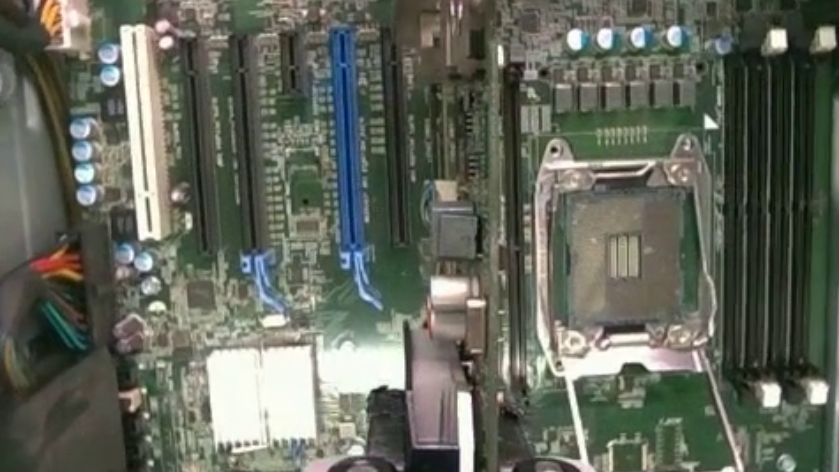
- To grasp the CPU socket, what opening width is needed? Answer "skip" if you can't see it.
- 7.4 cm
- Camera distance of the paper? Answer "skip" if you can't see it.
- skip
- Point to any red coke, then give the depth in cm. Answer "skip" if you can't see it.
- skip
